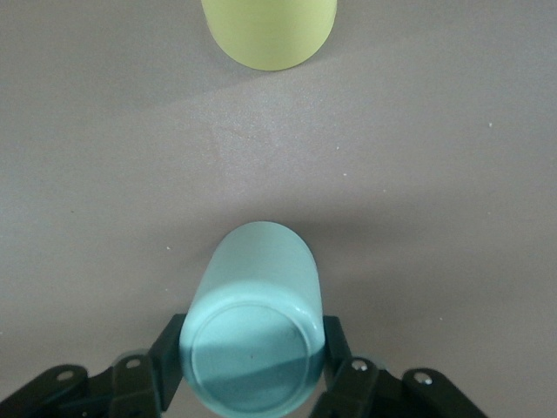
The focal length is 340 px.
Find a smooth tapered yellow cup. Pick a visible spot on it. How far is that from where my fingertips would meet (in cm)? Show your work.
Where the fingertips would meet: pixel (258, 333), depth ≈ 16.4 cm
Smooth tapered yellow cup: pixel (271, 35), depth ≈ 15.8 cm
Forward = object depth - fingertip depth = 15.8 - 16.4 = -0.6 cm
Right of the fingertips ≈ 0.7 cm
Down from the fingertips ≈ -14.2 cm
Total distance = sqrt(forward^2 + right^2 + down^2) = sqrt((-0.6)^2 + 0.7^2 + (-14.2)^2) = 14.2 cm
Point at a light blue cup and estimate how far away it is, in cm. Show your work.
Pixel: (252, 337)
Edges: (185, 320), (321, 320)
Apparent size = 321 - 185 = 136 px
Real size ≈ 5.1 cm
Distance = focal length * real size / apparent size = 340 * 5.1 / 136 = 12.7 cm
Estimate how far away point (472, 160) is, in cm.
19.5
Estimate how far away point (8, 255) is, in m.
0.208
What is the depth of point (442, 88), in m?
0.192
